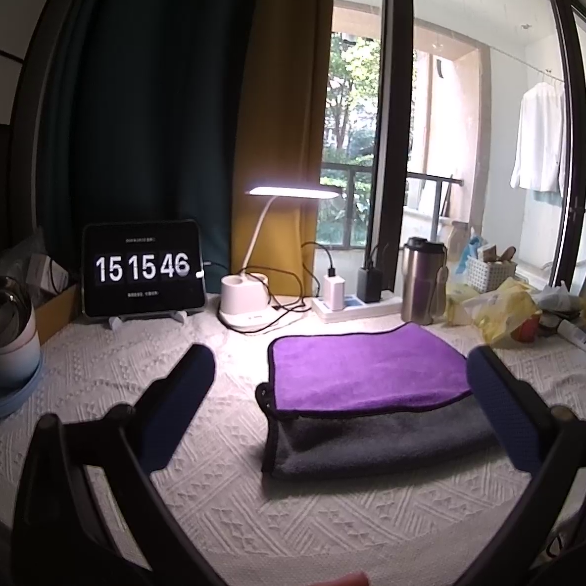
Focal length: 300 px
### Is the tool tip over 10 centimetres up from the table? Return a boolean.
true

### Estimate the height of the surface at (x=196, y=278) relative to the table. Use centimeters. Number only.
6.1

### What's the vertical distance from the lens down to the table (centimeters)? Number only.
25.7

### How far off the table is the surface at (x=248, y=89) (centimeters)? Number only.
41.6

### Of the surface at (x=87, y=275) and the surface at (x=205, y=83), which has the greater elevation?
surface at (x=205, y=83)

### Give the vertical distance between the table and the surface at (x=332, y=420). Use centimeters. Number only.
2.7

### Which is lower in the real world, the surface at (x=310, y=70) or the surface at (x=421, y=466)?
surface at (x=421, y=466)

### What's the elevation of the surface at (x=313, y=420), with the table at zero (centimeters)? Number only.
3.1

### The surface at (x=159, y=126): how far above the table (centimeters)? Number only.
35.4

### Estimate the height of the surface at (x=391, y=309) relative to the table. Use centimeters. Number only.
0.0

